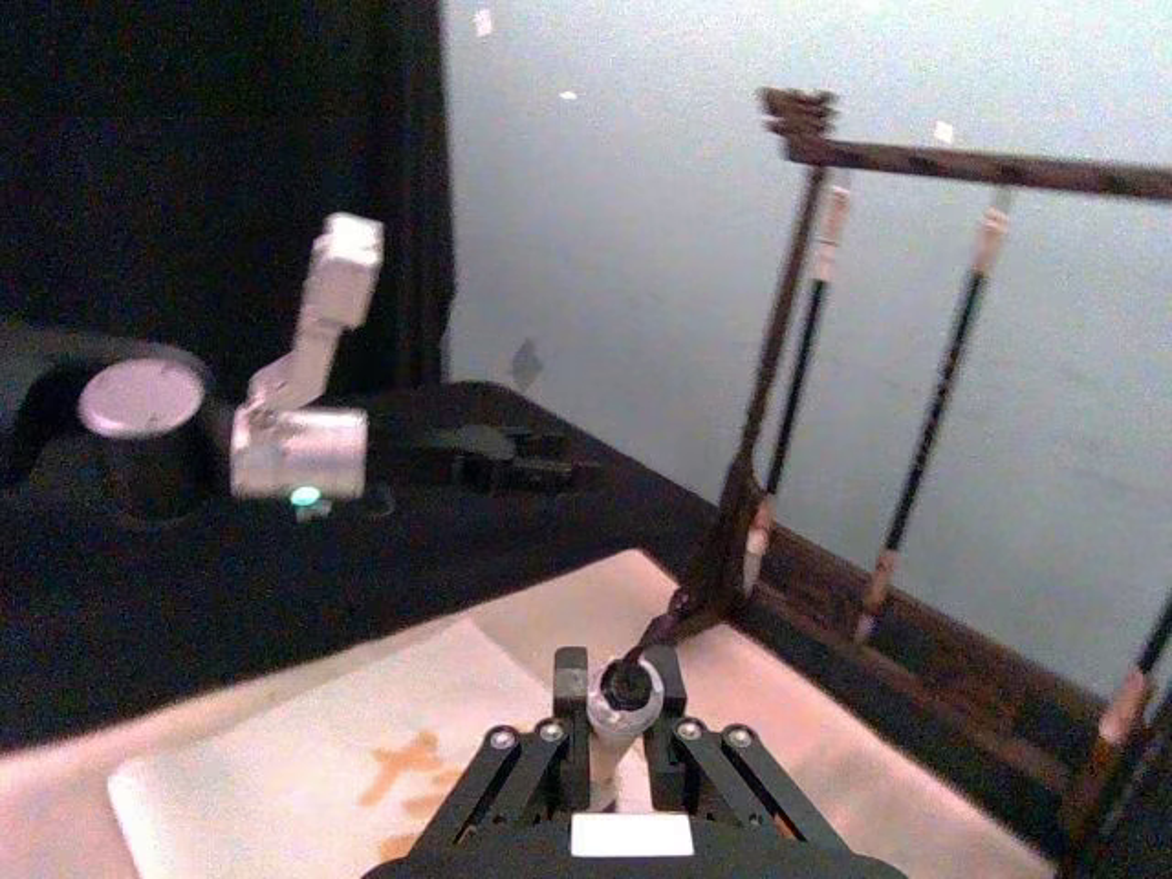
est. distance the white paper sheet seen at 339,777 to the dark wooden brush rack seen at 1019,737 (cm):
36.7
